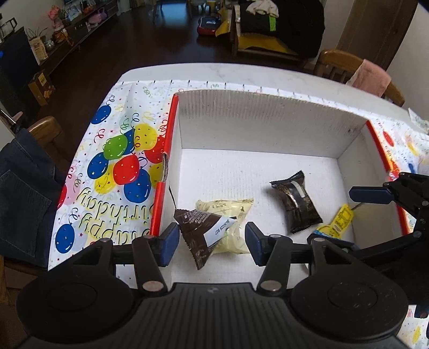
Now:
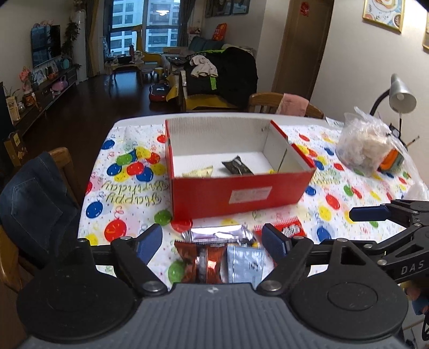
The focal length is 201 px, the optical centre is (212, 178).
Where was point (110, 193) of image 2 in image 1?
[85, 213]
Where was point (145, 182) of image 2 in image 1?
[136, 203]
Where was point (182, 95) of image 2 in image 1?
[235, 32]
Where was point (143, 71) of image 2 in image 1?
[193, 2]
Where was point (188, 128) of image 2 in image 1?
[221, 111]
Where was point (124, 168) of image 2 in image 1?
[110, 166]
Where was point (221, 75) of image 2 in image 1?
[282, 16]
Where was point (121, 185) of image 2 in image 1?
[101, 201]
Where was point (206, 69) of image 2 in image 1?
[265, 7]
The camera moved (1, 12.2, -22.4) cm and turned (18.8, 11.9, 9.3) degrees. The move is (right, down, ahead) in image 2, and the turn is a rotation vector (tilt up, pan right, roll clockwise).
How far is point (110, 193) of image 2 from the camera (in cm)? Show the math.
Same point in image 1: (85, 213)
Lens distortion: too large to triangulate
Depth ~ 39.6 cm
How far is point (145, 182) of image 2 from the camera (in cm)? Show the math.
Same point in image 1: (136, 203)
Lens distortion: too large to triangulate
Depth ~ 42.8 cm
